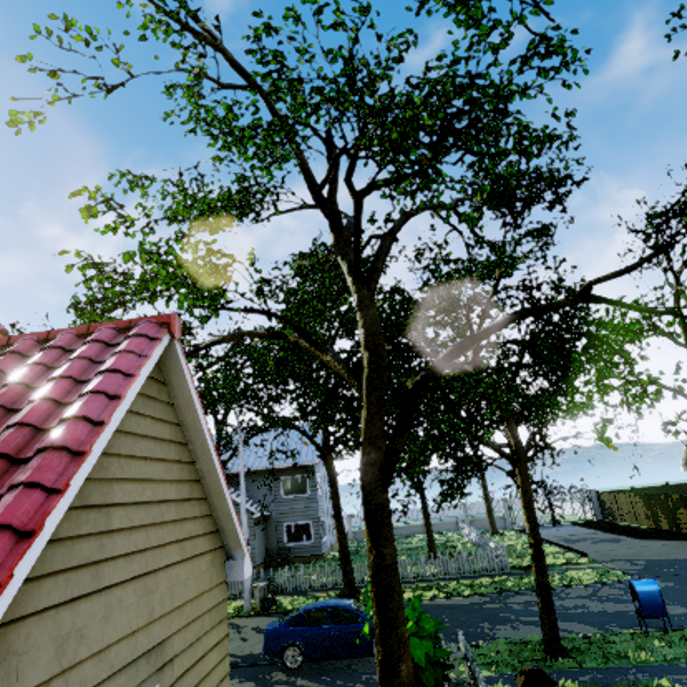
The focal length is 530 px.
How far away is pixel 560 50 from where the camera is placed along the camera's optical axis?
22.2 ft

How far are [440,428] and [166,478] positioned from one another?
6.60 meters

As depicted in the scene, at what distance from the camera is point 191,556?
7697 millimetres

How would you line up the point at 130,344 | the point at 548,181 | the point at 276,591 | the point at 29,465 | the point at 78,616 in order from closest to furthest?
1. the point at 29,465
2. the point at 78,616
3. the point at 130,344
4. the point at 548,181
5. the point at 276,591

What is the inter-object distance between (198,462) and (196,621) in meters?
2.06

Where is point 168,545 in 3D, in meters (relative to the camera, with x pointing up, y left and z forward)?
(-2.49, 2.24, 6.96)

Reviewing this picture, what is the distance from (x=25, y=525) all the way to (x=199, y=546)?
4.37m

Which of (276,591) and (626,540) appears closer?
(276,591)

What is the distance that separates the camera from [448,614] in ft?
66.9

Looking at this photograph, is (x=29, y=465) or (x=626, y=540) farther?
(x=626, y=540)

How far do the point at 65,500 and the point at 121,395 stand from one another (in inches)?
51.2

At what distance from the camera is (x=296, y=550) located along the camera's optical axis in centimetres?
3754

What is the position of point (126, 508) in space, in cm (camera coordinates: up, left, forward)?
(-176, 239, 596)

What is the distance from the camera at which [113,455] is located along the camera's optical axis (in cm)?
577

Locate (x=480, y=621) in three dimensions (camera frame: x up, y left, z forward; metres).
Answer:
(-9.04, -4.47, 19.07)

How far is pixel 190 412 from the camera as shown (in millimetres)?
7644

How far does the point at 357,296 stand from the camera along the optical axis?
8.99 metres

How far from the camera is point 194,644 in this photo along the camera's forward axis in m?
7.46

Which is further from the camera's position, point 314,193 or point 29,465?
point 314,193

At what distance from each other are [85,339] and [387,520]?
16.0 ft

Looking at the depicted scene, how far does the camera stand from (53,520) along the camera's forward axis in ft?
13.7

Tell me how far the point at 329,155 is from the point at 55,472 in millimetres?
7994

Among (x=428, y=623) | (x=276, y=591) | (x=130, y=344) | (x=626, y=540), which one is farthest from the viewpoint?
(x=626, y=540)
